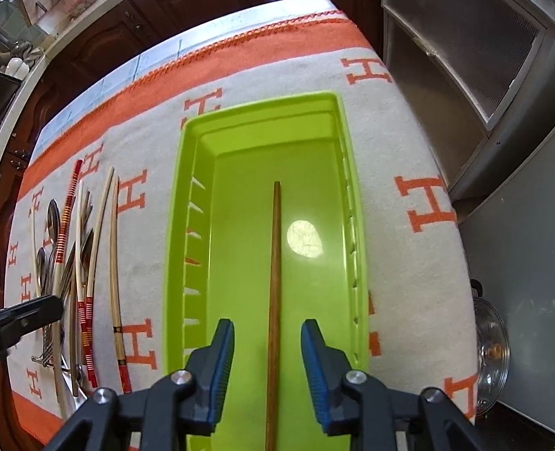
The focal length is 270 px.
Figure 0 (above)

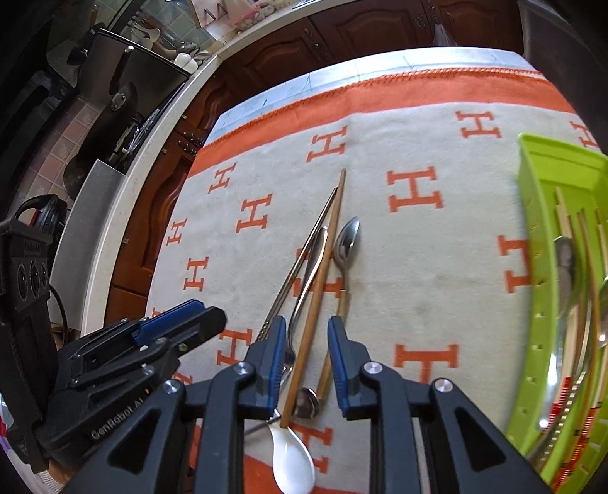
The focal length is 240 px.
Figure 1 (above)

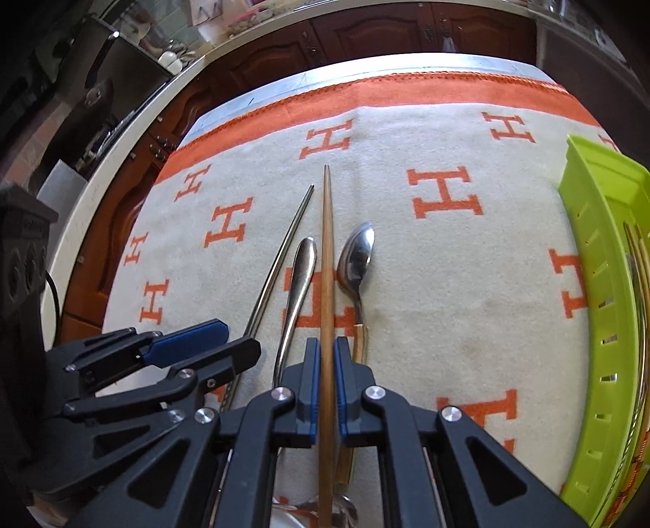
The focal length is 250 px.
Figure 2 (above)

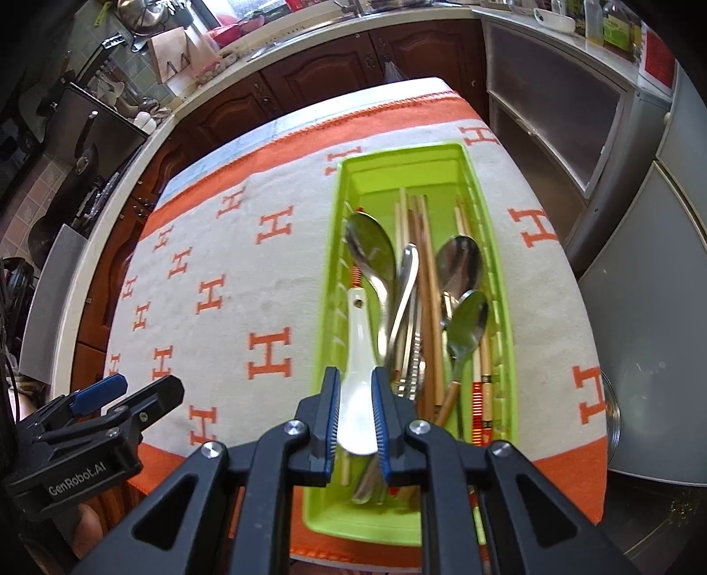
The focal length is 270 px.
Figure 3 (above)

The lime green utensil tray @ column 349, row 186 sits 23.7cm from the camera.
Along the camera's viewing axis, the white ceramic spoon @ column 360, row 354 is 19.0cm out.
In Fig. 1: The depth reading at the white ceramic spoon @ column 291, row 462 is 12.9cm.
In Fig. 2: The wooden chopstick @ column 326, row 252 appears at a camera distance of 15.0cm.
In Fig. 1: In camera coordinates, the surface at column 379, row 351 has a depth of 15.0cm.
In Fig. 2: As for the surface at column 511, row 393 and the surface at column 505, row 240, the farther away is the surface at column 505, row 240.
